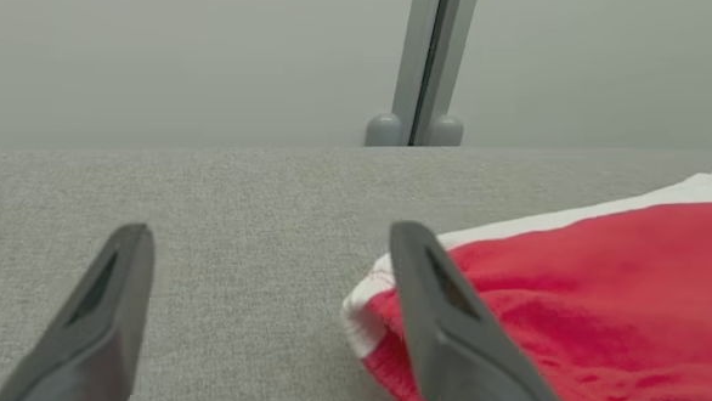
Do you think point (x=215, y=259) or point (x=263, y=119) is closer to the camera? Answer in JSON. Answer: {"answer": "point (x=215, y=259)"}
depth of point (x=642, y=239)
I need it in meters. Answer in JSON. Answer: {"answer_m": 0.248}
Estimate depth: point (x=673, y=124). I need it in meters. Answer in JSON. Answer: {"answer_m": 0.784}
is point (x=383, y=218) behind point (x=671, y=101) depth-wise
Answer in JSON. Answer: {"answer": false}
